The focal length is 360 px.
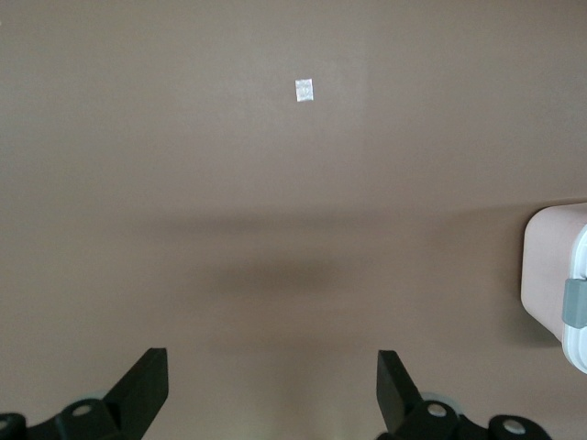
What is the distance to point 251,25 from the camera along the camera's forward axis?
49.6 centimetres

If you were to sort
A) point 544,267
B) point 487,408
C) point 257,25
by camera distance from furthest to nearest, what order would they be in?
point 487,408 > point 544,267 > point 257,25

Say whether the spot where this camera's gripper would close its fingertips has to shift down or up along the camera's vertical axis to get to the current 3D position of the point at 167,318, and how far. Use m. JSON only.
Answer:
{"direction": "down", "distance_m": 0.096}

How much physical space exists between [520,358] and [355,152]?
0.49 meters

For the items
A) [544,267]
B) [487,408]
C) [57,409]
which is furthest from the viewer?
[487,408]

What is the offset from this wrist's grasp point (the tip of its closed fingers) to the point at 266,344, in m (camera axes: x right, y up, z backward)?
(-0.041, -0.146, -0.449)

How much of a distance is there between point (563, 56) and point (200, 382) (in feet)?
2.57

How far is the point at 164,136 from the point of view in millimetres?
526

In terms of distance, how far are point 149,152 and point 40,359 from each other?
40.8 centimetres

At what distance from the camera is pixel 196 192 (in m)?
0.55

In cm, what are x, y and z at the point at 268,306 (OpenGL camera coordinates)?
(-4.7, -13.9, -59.7)

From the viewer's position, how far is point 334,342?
61.8 centimetres

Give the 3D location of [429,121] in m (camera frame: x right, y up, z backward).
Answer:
(0.203, 0.156, -0.538)

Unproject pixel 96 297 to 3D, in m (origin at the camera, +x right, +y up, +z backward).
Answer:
(-0.328, -0.121, -0.580)

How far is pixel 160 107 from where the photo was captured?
0.52 m

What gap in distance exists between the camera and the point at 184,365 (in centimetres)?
61.6

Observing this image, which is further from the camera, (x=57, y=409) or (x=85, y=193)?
(x=57, y=409)

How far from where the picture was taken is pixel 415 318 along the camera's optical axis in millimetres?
615

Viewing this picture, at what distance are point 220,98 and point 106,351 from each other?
46.3 centimetres

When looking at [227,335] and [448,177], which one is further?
[227,335]

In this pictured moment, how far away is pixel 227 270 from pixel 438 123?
403mm

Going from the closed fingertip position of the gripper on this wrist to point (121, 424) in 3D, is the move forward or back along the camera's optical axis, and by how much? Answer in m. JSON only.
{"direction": "back", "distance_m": 0.075}

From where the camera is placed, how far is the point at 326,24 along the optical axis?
500 millimetres

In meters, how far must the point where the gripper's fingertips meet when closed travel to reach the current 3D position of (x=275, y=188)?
0.41

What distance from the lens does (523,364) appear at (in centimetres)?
64.7

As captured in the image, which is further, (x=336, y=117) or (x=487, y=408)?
(x=487, y=408)

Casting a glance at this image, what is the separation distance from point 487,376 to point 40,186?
0.82 meters
